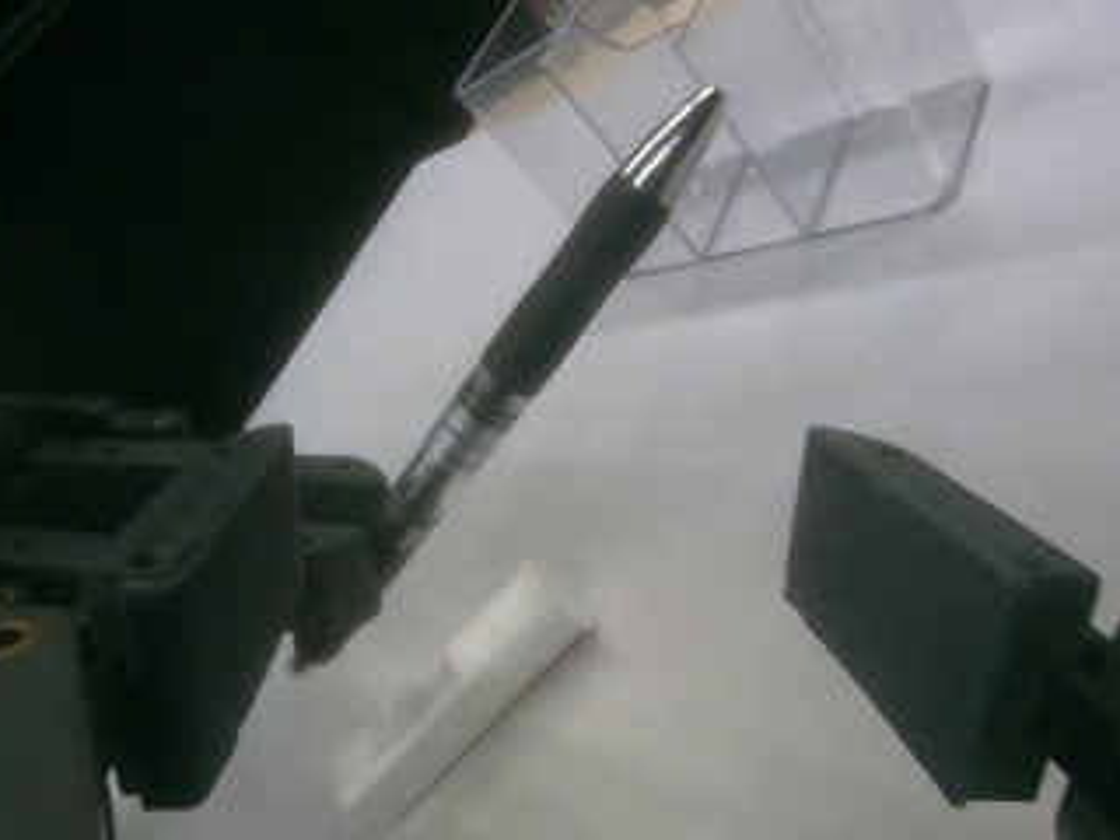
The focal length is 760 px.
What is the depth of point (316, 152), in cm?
135.6
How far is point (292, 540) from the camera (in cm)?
9.5
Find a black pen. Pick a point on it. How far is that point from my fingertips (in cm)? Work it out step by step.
Where the fingertips would meet: at (535, 464), depth ≈ 11.2 cm
Black pen: at (628, 211), depth ≈ 11.4 cm
Forward = object depth - fingertip depth = 11.4 - 11.2 = 0.2 cm
Right of the fingertips ≈ 1.4 cm
Down from the fingertips ≈ -3.8 cm
Distance = √(forward² + right² + down²) = √(0.2² + 1.4² + (-3.8)²) = 4.1 cm
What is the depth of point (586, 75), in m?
0.231
